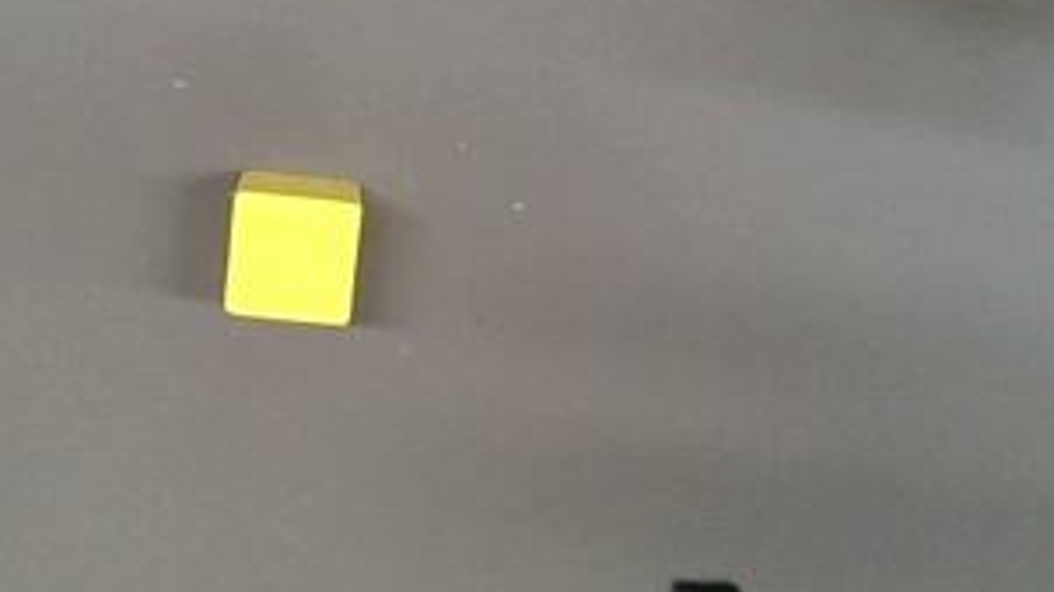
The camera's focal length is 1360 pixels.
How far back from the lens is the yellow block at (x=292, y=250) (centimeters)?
52.6 cm.
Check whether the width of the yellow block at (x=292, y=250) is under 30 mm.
No.
